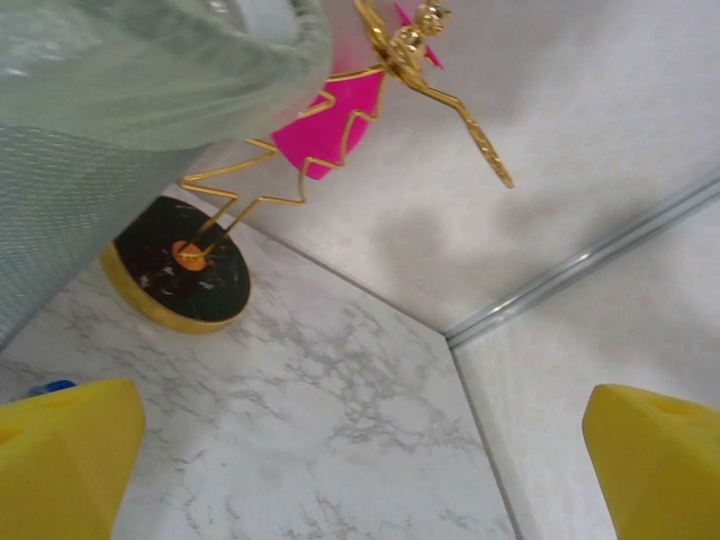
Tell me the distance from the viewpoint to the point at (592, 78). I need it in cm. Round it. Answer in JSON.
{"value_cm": 52}
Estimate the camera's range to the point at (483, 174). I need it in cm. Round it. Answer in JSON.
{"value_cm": 61}
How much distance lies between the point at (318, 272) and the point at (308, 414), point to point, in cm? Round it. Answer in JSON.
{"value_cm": 24}
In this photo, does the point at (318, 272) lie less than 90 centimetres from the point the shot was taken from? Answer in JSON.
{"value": true}
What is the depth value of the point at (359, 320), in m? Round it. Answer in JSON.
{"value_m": 0.67}
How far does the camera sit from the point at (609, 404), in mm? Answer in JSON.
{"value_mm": 86}
